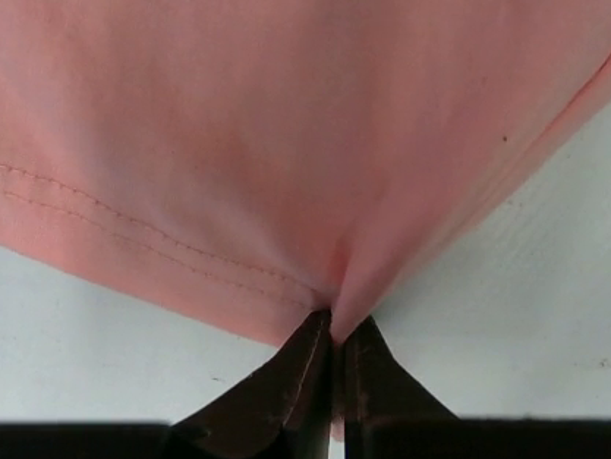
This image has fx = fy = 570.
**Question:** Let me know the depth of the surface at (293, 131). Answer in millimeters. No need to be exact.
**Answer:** around 117 millimeters

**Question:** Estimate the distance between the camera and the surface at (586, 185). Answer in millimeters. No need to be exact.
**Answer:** around 116 millimeters

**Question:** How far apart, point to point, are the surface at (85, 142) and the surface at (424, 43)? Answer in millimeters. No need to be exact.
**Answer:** around 73 millimeters

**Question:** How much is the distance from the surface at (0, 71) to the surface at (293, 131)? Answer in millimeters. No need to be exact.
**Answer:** around 58 millimeters

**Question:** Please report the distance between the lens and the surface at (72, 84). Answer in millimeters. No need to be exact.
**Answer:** around 118 millimeters

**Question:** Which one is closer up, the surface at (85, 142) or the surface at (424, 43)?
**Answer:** the surface at (424, 43)

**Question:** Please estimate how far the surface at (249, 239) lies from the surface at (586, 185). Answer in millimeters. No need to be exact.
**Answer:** around 75 millimeters

